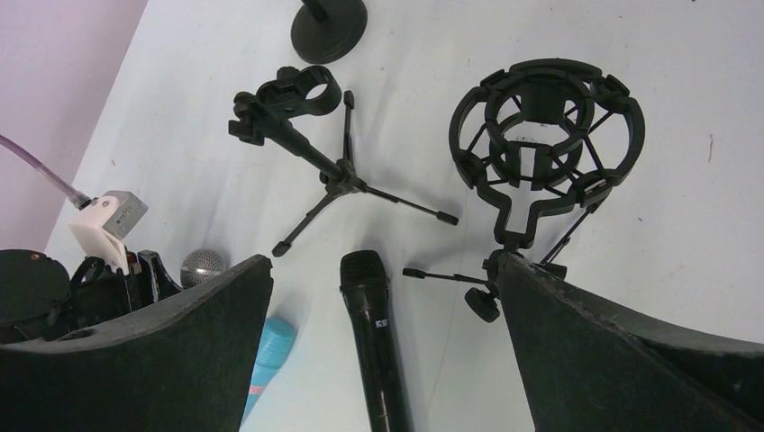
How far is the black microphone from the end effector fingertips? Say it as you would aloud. Two hundred twenty-four millimetres.
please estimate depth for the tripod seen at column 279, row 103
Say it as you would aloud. Two hundred sixty-three millimetres.
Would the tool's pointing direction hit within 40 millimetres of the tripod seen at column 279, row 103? No.
